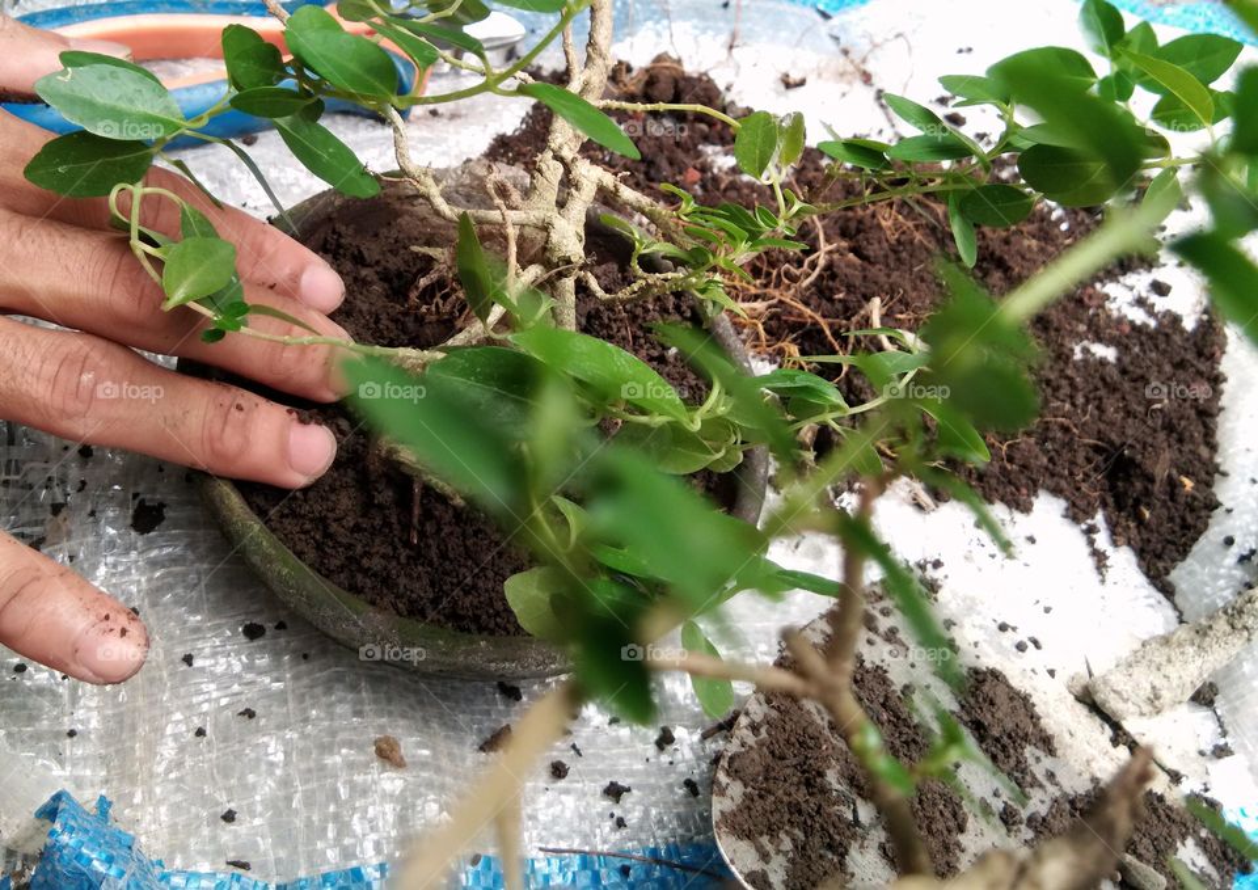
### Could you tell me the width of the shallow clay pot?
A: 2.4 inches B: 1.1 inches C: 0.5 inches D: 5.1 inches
D

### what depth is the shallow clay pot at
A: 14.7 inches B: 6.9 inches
A

